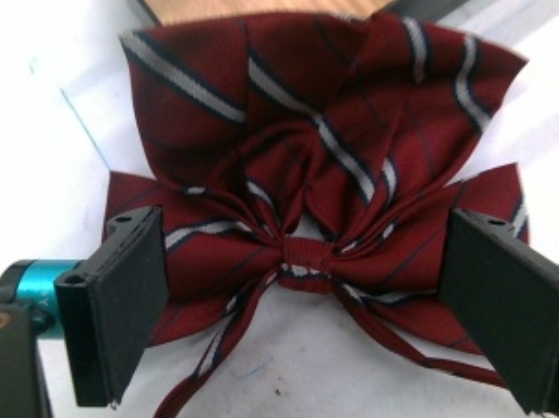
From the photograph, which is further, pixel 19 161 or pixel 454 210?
pixel 19 161

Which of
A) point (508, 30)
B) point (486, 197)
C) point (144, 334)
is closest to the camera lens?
point (144, 334)

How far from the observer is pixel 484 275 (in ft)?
0.26

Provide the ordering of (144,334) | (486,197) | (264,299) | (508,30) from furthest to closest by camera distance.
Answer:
(508,30)
(264,299)
(486,197)
(144,334)

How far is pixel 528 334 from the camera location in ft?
0.23

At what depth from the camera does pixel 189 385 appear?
121 millimetres

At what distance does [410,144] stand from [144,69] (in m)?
0.09

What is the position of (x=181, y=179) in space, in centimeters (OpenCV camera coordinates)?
(-2.8, -0.8, 11.1)

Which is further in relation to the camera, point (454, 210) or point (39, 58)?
point (39, 58)

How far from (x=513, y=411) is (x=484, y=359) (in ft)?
0.05

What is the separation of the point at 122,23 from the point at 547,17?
0.531 feet

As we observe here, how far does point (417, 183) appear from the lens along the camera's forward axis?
12.9cm

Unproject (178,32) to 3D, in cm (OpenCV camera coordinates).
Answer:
(-2.4, -4.1, 9.2)

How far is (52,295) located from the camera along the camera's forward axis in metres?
0.07

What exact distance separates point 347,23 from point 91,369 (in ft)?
0.31

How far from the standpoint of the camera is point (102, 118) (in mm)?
146

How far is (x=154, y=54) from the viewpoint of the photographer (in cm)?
9.2

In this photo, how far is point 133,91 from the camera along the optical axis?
3.92 inches

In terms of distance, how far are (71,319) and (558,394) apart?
0.260 ft

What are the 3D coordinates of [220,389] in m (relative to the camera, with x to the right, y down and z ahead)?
(-0.018, 0.056, 0.122)

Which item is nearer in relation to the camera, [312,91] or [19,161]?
[312,91]

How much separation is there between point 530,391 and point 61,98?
0.546ft

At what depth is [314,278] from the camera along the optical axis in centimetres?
11.6
